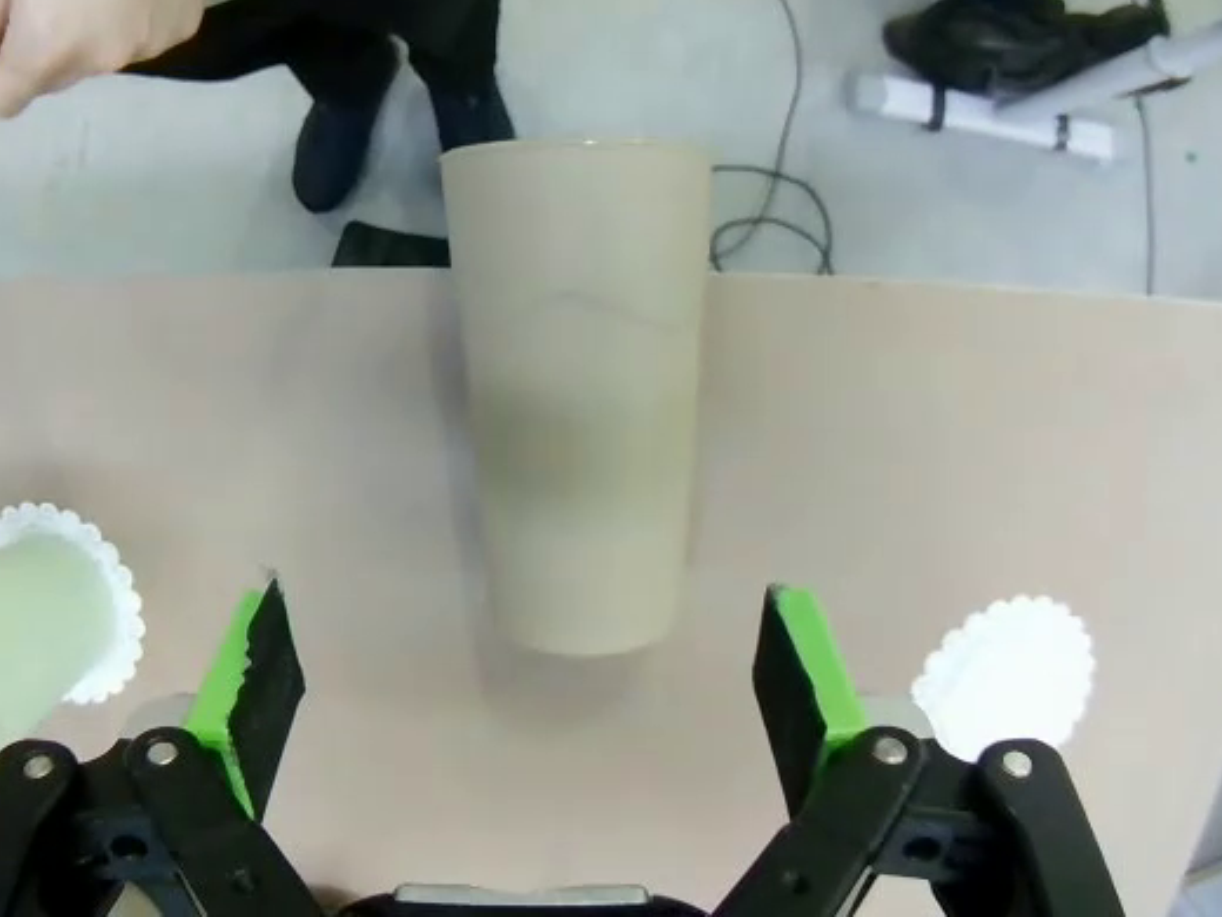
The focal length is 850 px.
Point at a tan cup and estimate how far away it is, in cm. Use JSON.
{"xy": [579, 236], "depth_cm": 22.9}
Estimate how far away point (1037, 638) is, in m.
0.312
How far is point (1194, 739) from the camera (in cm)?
31.0
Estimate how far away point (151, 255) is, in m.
1.244
